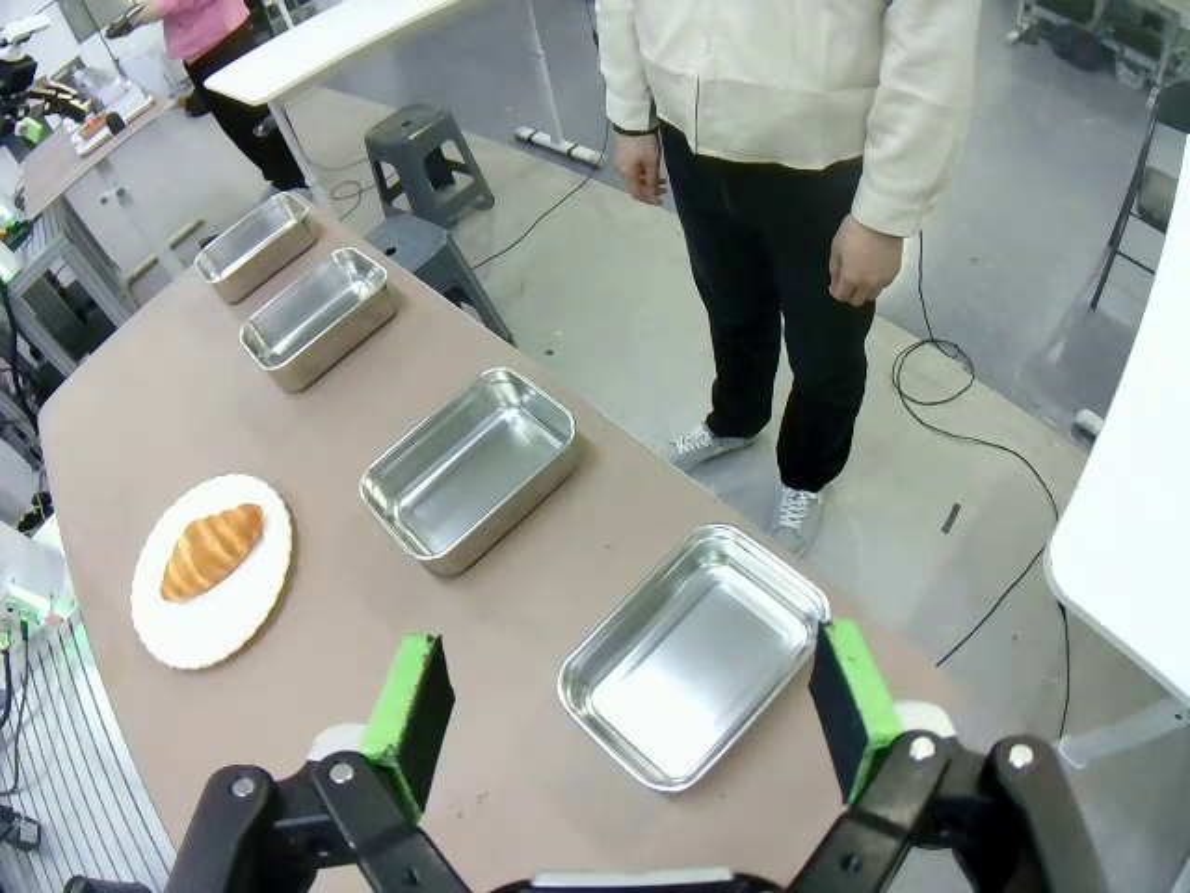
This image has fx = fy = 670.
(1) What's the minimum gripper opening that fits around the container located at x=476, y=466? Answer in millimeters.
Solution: approx. 189 mm
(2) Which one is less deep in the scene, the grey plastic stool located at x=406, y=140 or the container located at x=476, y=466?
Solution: the container
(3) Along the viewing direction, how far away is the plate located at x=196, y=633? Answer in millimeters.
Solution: approx. 576 mm
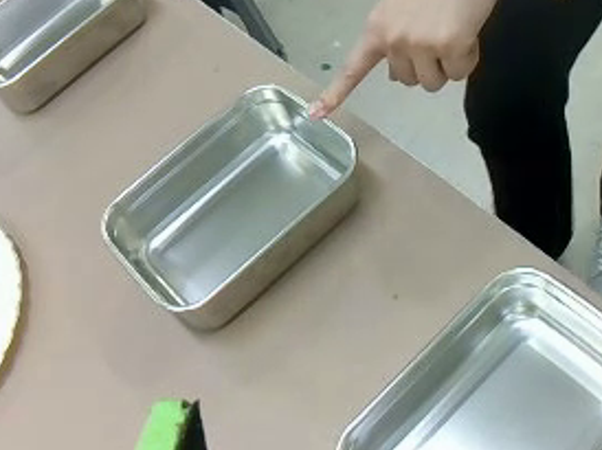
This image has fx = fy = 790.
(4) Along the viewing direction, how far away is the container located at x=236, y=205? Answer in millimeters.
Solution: approx. 632 mm
